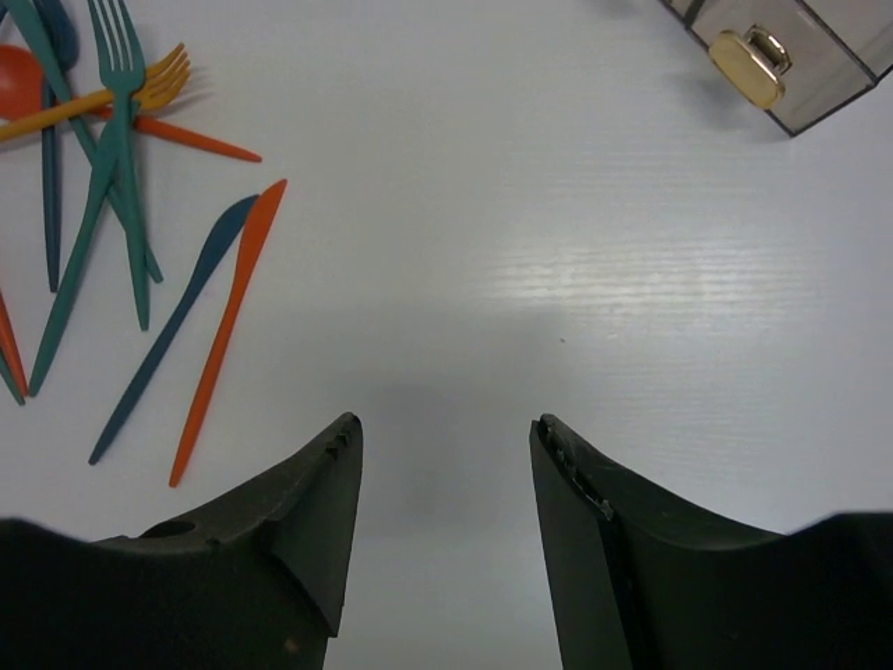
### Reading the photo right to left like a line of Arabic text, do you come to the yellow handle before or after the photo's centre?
After

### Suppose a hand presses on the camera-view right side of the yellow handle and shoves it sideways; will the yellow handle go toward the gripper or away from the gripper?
Away from the gripper

